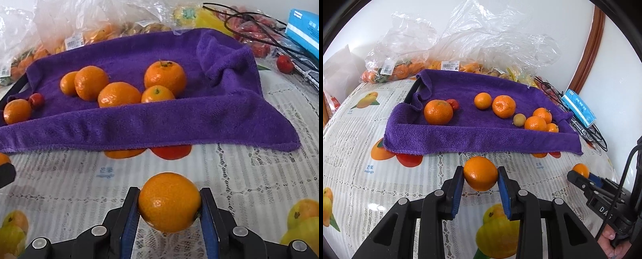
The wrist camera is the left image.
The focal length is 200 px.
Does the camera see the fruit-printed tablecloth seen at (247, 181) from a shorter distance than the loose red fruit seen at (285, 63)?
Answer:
Yep.
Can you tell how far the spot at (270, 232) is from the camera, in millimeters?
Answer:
106 millimeters.
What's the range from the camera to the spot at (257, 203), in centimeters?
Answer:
12.4 centimeters.
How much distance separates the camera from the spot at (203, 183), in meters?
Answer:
0.144 meters.
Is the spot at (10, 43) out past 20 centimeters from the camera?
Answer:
Yep.
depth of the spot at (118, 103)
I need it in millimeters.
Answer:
177 millimeters.
